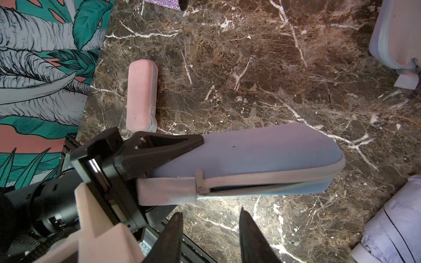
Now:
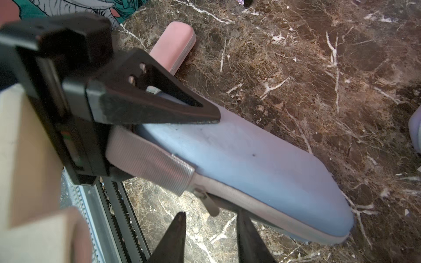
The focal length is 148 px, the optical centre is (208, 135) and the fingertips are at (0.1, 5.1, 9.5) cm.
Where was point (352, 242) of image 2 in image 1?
[360, 173]
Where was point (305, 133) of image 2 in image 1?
[286, 101]
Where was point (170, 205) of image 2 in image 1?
[205, 214]
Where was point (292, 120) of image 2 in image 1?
[270, 95]
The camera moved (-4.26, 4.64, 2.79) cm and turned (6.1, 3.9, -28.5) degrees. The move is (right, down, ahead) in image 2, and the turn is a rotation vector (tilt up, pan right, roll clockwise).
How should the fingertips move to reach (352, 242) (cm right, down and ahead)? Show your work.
Same point in image 1: (360, 173)
Lens distortion: small
Without the rotation = (360, 173) rotated by (-6.1, -3.9, 28.5) degrees = (310, 253)
Disparity in x = 310 - 352 = -42 px
Pixels from centre = 310 - 208 = 102 px
Depth = (focal length * move right - pixels from centre * move ahead) / disparity = (148 * (-4.26) - 102 * 2.79) / (-42) = (-630.48 - 284.58) / (-42) = -915.06 / (-42) = 21.8 cm
Right of the camera ≈ 21.3 cm
Down from the camera ≈ 14.8 cm
From the fingertips = (right, down, depth) - fingertips = (21.3, 14.8, 21.8) - (0.1, 5.1, 9.5) = (21.2, 9.7, 12.3) cm
Between the fingers? no
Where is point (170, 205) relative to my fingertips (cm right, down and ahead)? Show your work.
Same point in image 1: (205, 214)
Lens distortion: small, but non-square pixels can throw off triangulation
Depth ≈ 29.5 cm
Right of the camera ≈ -7.6 cm
Down from the camera ≈ 13.1 cm
From the fingertips = (right, down, depth) - fingertips = (-7.6, 13.1, 29.5) - (0.1, 5.1, 9.5) = (-7.7, 8.0, 20.0) cm
Between the fingers? no
